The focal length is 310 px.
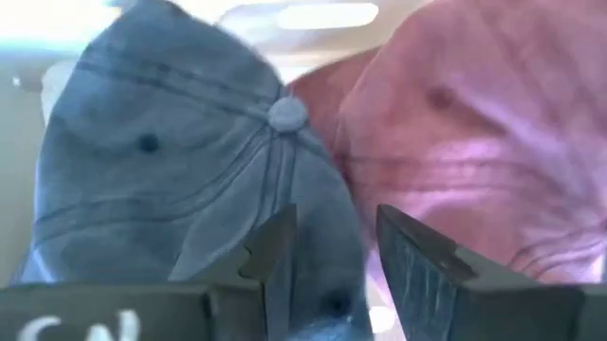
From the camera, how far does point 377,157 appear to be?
0.383 ft

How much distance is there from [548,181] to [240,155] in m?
0.112

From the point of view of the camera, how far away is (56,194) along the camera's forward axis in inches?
4.65

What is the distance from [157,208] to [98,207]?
0.023m

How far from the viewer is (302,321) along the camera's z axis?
10.6 cm

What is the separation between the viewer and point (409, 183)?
114mm

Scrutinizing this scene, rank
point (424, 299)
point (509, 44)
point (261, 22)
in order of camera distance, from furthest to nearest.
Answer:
point (261, 22), point (509, 44), point (424, 299)

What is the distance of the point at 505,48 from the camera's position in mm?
100

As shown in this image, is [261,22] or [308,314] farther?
[261,22]

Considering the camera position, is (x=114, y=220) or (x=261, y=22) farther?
(x=261, y=22)

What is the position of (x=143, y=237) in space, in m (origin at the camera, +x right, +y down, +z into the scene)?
(-0.062, 0.025, 0.118)

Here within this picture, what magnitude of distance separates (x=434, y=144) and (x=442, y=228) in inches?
1.30

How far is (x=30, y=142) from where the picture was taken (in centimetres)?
20.9

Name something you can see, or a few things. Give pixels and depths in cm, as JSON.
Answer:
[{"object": "red hat", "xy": [474, 142], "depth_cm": 11.2}]

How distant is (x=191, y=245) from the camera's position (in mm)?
117

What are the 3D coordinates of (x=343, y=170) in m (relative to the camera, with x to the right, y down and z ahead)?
(0.016, 0.000, 0.125)

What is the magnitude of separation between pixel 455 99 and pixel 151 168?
0.395ft

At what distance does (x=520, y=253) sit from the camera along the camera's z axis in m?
0.118
